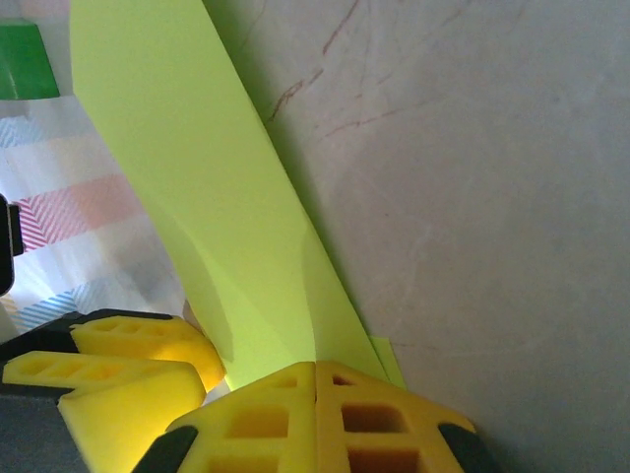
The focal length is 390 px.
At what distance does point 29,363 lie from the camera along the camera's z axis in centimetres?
12.8

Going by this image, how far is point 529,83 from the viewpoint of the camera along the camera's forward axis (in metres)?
0.04

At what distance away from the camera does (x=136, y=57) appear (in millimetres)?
99

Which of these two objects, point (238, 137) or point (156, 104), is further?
point (156, 104)

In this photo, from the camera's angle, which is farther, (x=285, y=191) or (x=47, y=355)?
(x=47, y=355)

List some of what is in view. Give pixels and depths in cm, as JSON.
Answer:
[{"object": "lime paper plane", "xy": [197, 197], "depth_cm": 10.6}]

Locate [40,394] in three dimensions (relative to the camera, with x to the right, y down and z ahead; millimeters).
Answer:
(-77, 45, 109)

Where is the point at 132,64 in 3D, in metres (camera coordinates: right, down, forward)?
(-0.048, -0.046, 0.102)

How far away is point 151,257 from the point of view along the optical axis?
0.17 m

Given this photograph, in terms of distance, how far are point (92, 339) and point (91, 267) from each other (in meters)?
0.21

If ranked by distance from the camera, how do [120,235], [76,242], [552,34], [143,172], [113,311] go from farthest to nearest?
1. [76,242]
2. [120,235]
3. [113,311]
4. [143,172]
5. [552,34]

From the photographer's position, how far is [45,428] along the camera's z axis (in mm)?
109

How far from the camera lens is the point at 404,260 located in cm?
6.1

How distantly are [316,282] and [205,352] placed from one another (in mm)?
83

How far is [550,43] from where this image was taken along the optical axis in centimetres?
3.7

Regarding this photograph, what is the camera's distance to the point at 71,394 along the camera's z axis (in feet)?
0.36

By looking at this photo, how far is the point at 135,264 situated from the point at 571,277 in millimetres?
197

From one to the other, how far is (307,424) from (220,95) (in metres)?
0.07
